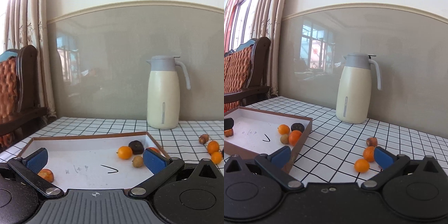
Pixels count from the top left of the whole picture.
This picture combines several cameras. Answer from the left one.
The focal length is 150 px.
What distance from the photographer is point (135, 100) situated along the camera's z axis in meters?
0.670

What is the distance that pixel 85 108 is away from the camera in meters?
0.737

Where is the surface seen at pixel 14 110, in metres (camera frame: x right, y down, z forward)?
(-0.459, -0.012, 0.577)

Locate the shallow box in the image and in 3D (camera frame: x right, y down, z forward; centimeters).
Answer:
[88,138], at (-6.4, 7.2, 39.1)

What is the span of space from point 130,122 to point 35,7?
821 millimetres

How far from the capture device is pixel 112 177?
28.6 cm

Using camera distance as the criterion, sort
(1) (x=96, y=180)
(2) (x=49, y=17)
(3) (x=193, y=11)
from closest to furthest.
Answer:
(1) (x=96, y=180) → (3) (x=193, y=11) → (2) (x=49, y=17)

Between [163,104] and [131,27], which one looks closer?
[163,104]

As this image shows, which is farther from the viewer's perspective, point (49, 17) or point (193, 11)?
point (49, 17)

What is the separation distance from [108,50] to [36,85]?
0.415 m

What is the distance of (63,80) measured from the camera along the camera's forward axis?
72.8 cm

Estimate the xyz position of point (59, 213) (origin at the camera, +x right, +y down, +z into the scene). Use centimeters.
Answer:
(-1.9, 4.0, 4.3)

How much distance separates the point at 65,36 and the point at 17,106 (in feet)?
1.429

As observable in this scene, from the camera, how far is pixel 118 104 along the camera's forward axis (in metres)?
0.693

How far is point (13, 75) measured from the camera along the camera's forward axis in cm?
57.6

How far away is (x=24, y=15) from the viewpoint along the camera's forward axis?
59.4cm

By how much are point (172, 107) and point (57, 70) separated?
59.4 cm

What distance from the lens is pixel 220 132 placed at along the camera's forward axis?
0.448 meters
